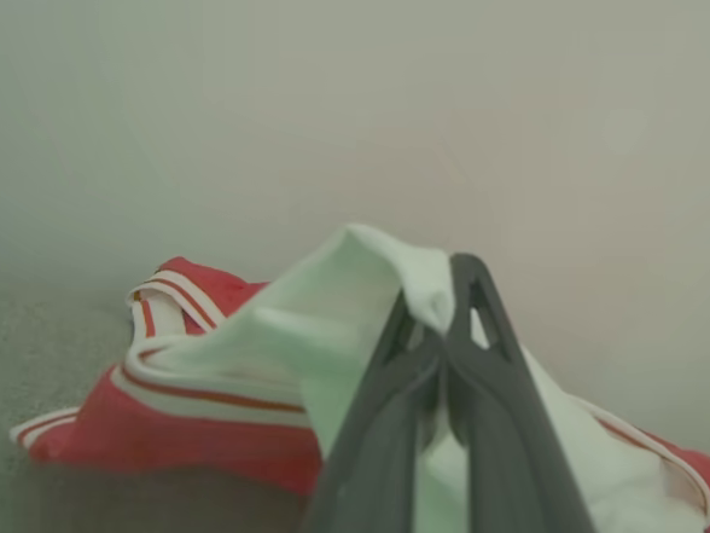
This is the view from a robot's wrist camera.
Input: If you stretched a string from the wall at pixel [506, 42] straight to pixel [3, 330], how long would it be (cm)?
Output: approx. 30.5 centimetres
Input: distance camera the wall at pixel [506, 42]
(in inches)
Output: approx. 14.1 inches
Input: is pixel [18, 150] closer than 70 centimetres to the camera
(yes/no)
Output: yes
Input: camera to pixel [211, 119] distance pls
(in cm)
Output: approx. 34.9 centimetres
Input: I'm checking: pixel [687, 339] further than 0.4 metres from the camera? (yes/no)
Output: yes
